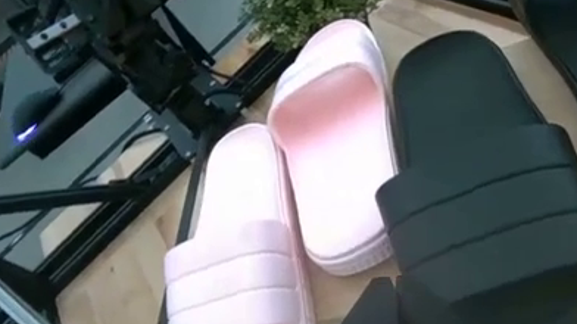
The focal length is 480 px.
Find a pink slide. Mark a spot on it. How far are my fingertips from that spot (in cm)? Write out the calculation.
Where the fingertips would meet: pixel (396, 293), depth ≈ 10.9 cm
Pink slide: pixel (242, 318), depth ≈ 29.3 cm
Forward = object depth − fingertip depth = 29.3 − 10.9 = 18.4 cm
Right of the fingertips ≈ -7.7 cm
Down from the fingertips ≈ 4.7 cm
Straight-line distance = √(forward² + right² + down²) = √(18.4² + (-7.7)² + 4.7²) = 20.5 cm
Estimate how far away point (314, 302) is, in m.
0.327
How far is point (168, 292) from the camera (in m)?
0.327
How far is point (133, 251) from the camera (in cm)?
71.5
